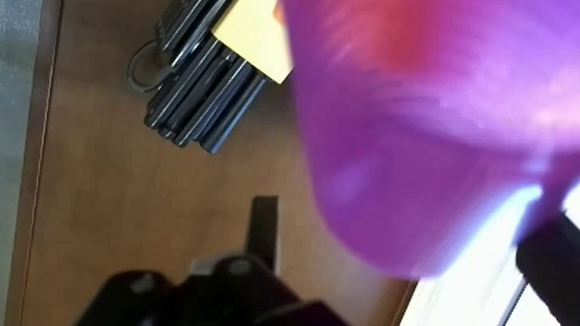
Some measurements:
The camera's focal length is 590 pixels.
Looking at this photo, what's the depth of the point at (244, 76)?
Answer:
~63.4 centimetres
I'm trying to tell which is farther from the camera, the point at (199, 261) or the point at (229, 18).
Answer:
the point at (199, 261)
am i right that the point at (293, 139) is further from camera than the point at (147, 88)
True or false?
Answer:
true
